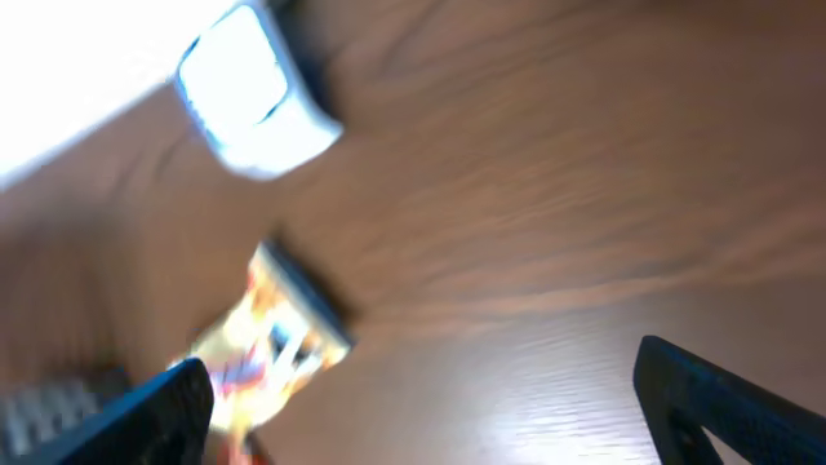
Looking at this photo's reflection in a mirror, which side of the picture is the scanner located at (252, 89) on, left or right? right
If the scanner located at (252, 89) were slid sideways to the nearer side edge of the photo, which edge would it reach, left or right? left
